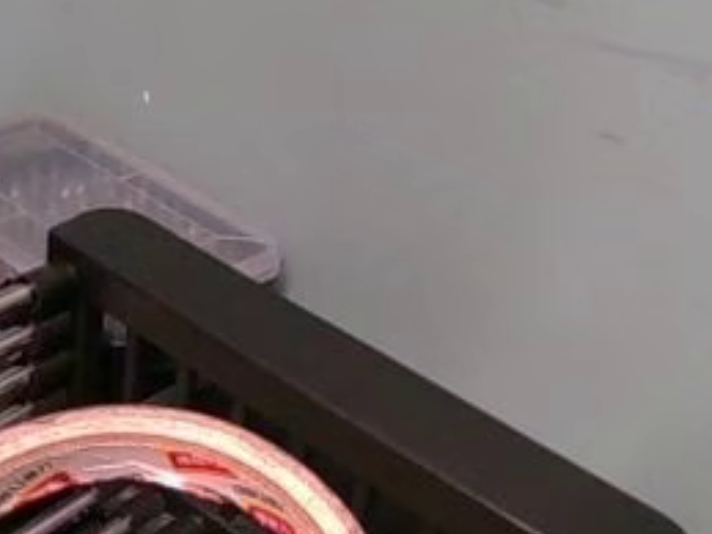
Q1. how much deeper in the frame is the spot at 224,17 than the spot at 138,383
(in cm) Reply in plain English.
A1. Roughly 7.0 centimetres farther from the camera.

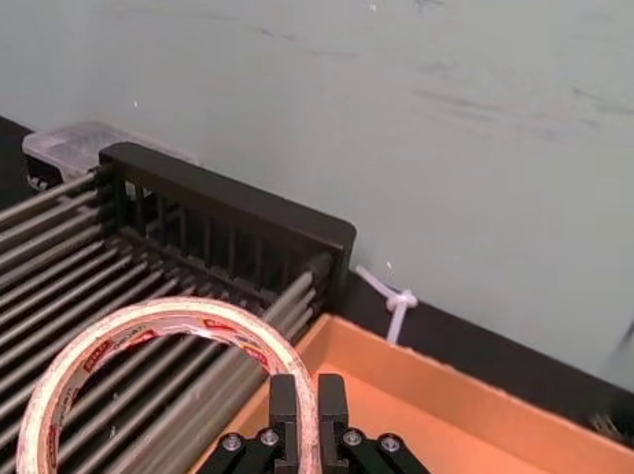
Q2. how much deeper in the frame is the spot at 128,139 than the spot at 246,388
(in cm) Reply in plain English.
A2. Roughly 23.3 centimetres farther from the camera.

